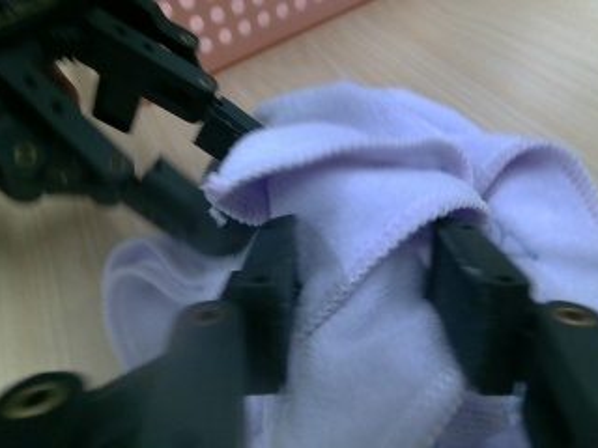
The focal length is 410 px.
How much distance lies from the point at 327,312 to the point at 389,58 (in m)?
0.227

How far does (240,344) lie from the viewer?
0.062m

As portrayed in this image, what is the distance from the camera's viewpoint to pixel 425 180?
0.103 meters

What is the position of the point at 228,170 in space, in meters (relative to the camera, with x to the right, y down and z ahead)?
(-0.018, -0.014, 0.108)

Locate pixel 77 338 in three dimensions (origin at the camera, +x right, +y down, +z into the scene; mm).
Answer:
(-101, 53, 193)

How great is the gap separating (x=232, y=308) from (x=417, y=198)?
0.166 ft

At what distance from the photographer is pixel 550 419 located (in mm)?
59

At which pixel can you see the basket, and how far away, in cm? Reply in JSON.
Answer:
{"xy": [253, 25], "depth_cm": 28.9}

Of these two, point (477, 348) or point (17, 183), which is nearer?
point (477, 348)

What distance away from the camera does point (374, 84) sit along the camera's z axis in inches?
10.03

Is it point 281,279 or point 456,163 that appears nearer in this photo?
point 281,279

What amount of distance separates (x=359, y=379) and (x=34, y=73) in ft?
0.442

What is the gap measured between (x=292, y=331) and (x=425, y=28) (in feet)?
0.876

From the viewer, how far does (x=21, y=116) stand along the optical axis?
0.135 m

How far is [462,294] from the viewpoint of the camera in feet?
0.255

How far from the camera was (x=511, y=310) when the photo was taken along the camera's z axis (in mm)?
69

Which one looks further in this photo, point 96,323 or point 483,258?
point 96,323

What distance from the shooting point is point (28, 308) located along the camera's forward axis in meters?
0.211
